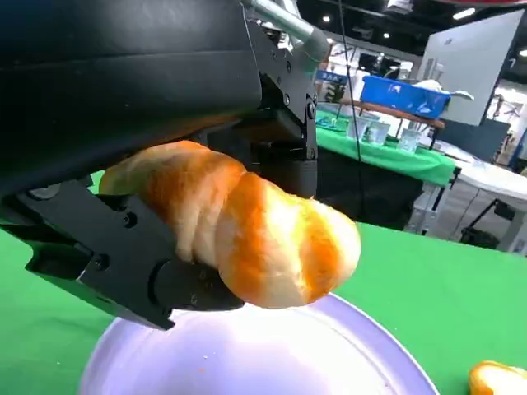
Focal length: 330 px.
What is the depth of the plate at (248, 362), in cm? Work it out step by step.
True size ~ 18.7 cm
Opposite edges: (96, 344), (400, 344)
Size in the image = 400 - 96 = 304 px
Distance from the camera = focal length * true size / size in the image = 330 * 18.7 / 304 = 20.3 cm
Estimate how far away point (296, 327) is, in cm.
23.6
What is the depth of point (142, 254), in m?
0.084
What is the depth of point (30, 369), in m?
0.169
